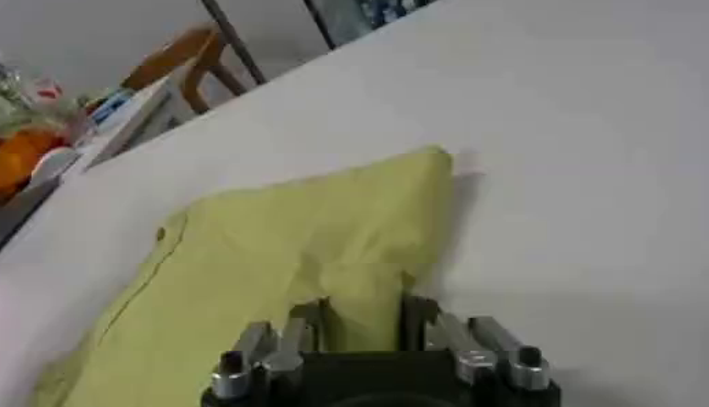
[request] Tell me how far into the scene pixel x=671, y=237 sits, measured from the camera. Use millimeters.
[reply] About 187 mm
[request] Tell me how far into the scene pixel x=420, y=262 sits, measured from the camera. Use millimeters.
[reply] About 244 mm
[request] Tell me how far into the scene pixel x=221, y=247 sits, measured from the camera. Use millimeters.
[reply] About 338 mm
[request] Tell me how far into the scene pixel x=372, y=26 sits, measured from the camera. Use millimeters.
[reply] About 1346 mm
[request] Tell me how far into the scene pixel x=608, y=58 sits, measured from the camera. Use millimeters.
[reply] About 302 mm
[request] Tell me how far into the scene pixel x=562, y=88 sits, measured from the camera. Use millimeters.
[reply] About 302 mm
